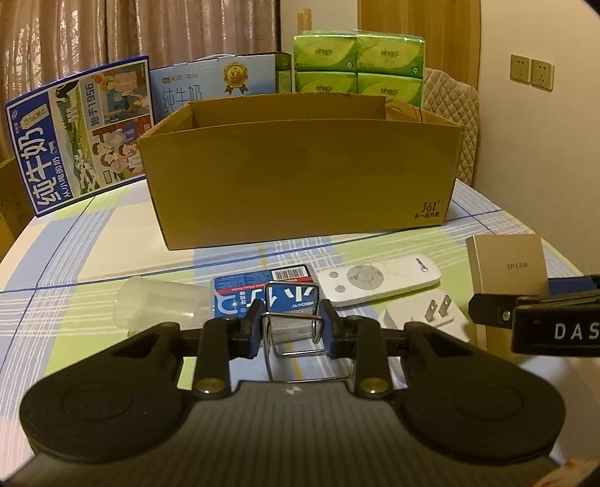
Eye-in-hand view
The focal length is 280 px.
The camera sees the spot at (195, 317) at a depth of 18.4 centimetres.
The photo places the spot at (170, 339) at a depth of 8.2 centimetres.
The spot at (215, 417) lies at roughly 4.9 centimetres from the camera.
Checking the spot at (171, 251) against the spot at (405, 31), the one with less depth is the spot at (171, 251).
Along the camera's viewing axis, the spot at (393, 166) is 25.9 centimetres out.
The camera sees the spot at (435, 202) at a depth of 29.5 centimetres.
